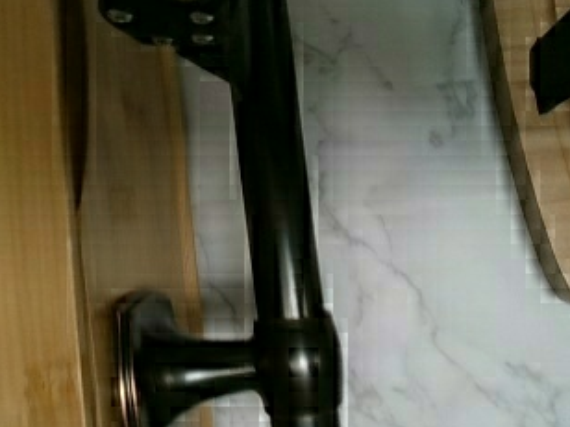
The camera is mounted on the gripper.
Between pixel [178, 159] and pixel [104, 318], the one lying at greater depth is pixel [178, 159].
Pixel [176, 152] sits 248 mm from the camera.
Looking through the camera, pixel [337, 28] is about 266 mm away.
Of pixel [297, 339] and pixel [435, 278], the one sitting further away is pixel [435, 278].
